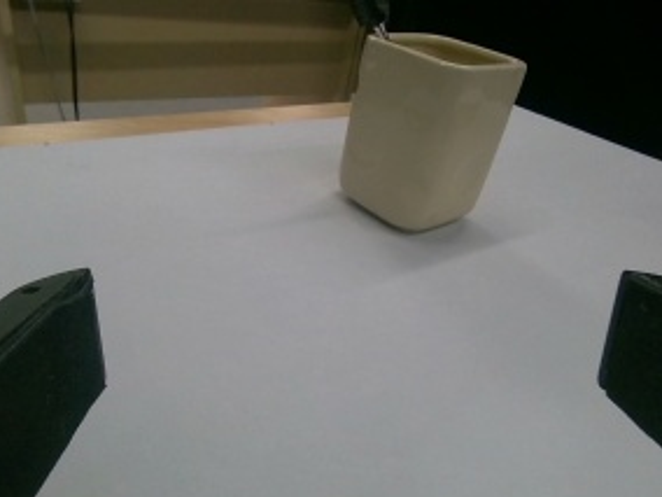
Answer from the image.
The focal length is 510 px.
Question: Would you mind estimating how wide the cream cup at [427, 129] is? (Unit: centimeters) Roughly is fine. Number only.
Answer: 10

Question: Estimate how far from the lens the white worktop at [271, 351] is. (Unit: centimeters) Roughly is fine. Number only.
Answer: 23

